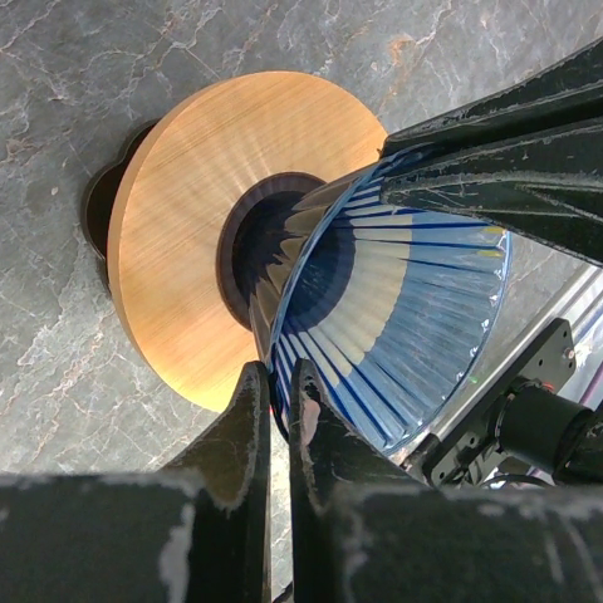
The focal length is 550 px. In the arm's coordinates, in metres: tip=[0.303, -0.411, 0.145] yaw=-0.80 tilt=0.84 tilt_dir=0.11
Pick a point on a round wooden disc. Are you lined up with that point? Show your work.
Round wooden disc: at (190, 214)
Spot straight below the gripper: (217, 335)
Error right in the image: about -0.008 m
Error up in the image: about 0.040 m
Image right, in the arm's axes = (cos(yaw), sin(yaw)) = (cos(-0.80), sin(-0.80)) = (0.697, -0.717)
Image up, in the arm's axes = (-sin(yaw), cos(yaw)) = (0.717, 0.697)
Move = error right * image right + error up * image up = -0.008 * (0.697, -0.717) + 0.040 * (0.717, 0.697) = (0.023, 0.034) m
New position = tip + move = (0.303, -0.411) + (0.023, 0.034) = (0.326, -0.377) m
Distance to move = sqrt(0.023^2 + 0.034^2) = 0.041 m
Lined up (within 0.02 m)? 0.041 >= 0.02, so no
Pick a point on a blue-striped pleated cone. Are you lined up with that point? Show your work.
Blue-striped pleated cone: at (390, 313)
Spot straight below the gripper: (217, 335)
Error right in the image: about 0.059 m
Error up in the image: about 0.002 m
Image right, in the arm's axes = (cos(yaw), sin(yaw)) = (cos(-0.80), sin(-0.80)) = (0.697, -0.717)
Image up, in the arm's axes = (-sin(yaw), cos(yaw)) = (0.717, 0.697)
Move = error right * image right + error up * image up = 0.059 * (0.697, -0.717) + 0.002 * (0.717, 0.697) = (0.043, -0.041) m
New position = tip + move = (0.303, -0.411) + (0.043, -0.041) = (0.346, -0.452) m
Distance to move = sqrt(0.043^2 + (-0.041)^2) = 0.059 m
Lined up (within 0.02 m)? 0.059 >= 0.02, so no
